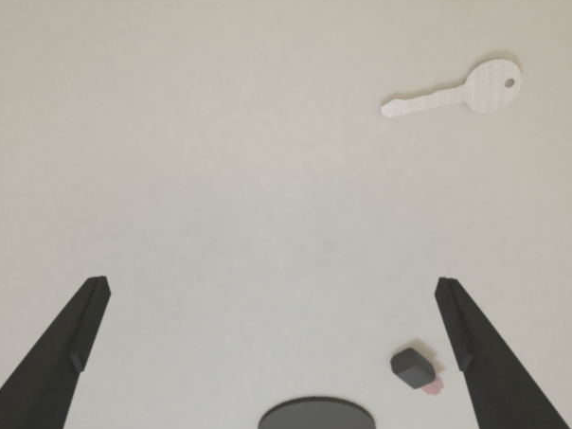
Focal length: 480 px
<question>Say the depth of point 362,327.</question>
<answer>Around 0.287 m</answer>
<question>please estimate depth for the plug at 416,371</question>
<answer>Around 0.290 m</answer>
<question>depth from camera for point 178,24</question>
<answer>Around 0.184 m</answer>
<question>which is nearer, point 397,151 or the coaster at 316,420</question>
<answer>Point 397,151</answer>
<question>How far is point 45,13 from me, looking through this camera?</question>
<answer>Around 0.182 m</answer>
